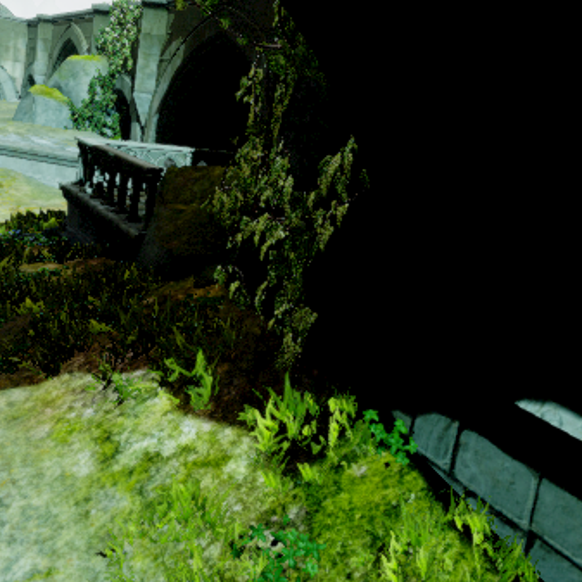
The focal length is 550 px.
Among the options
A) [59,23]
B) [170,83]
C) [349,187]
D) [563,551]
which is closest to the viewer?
[563,551]

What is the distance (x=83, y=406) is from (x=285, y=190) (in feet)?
8.62

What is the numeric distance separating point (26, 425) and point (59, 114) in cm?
1762

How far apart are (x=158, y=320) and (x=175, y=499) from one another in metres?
1.90

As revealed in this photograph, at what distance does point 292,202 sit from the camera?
5227 mm

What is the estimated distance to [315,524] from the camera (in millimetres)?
4354

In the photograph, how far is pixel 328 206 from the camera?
509 cm

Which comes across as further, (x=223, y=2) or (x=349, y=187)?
(x=223, y=2)

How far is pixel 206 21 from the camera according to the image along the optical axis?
14284 mm

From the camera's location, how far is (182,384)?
17.6 ft

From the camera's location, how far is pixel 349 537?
14.0 ft

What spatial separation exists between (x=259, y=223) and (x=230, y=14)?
10029 mm

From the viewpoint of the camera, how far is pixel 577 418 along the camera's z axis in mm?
3556

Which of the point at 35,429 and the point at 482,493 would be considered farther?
the point at 35,429

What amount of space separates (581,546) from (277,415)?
2372 millimetres

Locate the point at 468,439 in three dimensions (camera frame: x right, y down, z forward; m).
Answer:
(1.36, 1.08, 4.33)

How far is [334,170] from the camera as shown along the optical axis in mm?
4809

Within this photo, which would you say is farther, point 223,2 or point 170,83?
point 170,83

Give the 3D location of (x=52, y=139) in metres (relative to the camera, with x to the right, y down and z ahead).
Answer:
(-7.69, -5.09, 18.22)

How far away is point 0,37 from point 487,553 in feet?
120

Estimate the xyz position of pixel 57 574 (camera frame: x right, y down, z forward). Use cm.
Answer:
(-146, 175, 413)

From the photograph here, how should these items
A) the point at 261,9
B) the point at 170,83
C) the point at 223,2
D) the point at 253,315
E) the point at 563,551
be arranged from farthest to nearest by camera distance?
the point at 170,83, the point at 223,2, the point at 261,9, the point at 253,315, the point at 563,551

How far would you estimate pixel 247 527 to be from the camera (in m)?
4.37
